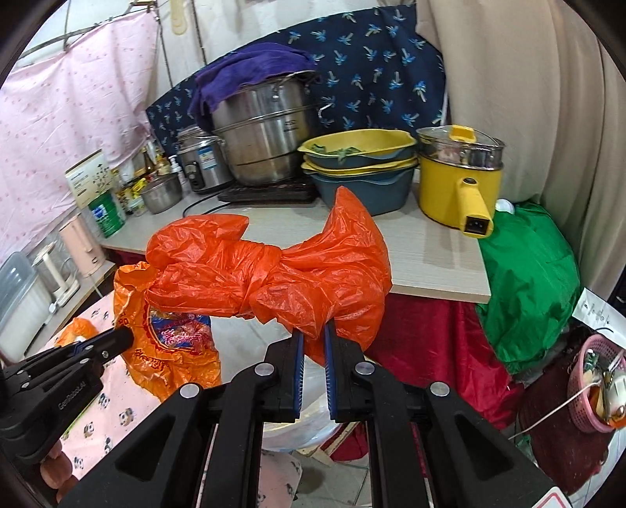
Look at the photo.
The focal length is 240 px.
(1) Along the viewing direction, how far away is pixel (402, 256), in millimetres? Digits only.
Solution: 357
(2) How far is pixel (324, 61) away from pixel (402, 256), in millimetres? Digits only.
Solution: 717
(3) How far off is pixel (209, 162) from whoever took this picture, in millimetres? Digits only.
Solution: 712
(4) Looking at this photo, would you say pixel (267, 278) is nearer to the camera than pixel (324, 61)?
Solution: Yep
